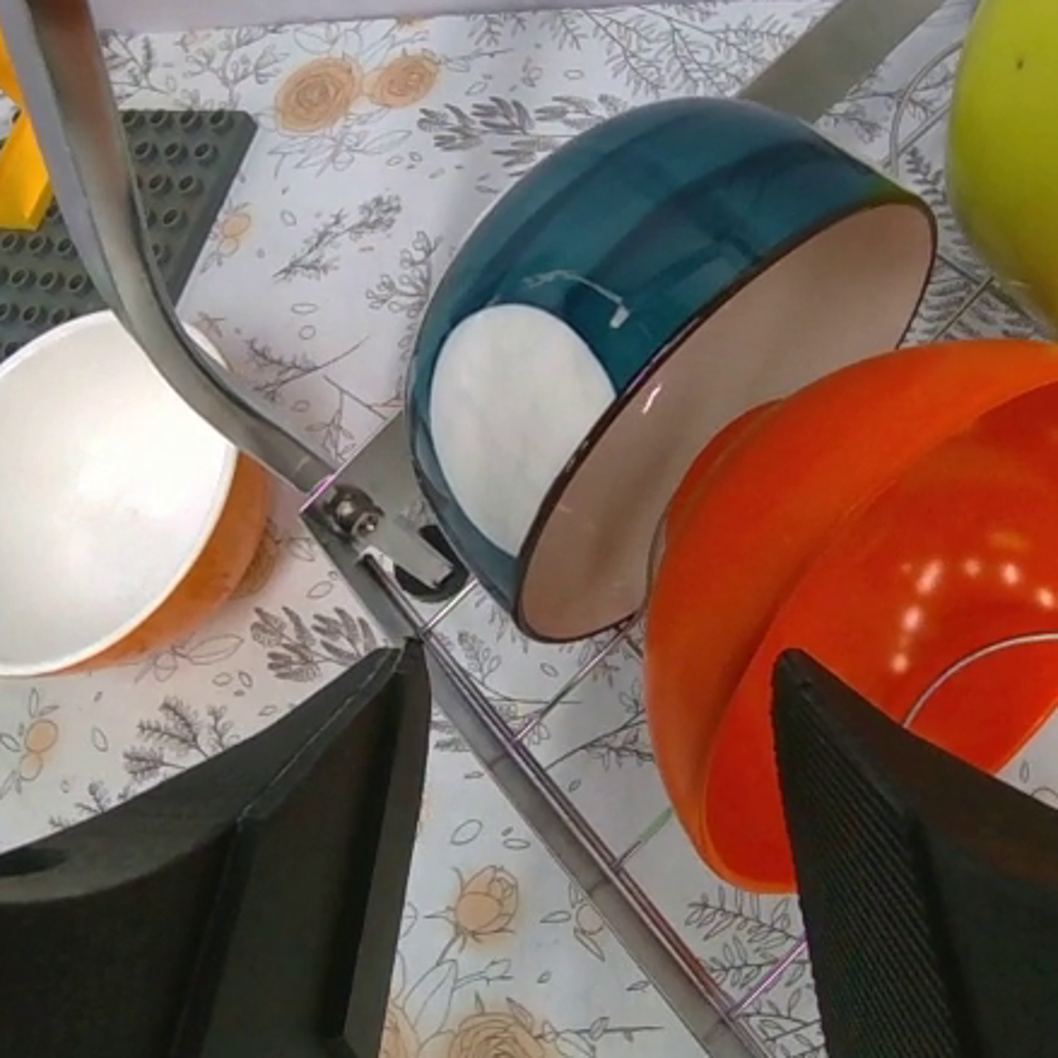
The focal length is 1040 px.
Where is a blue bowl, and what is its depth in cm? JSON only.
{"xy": [690, 266], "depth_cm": 15.9}
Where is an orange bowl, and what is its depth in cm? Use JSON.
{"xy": [810, 504], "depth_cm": 15.0}
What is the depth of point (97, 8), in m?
0.465
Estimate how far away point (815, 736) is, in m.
0.117
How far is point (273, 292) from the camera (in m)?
0.387
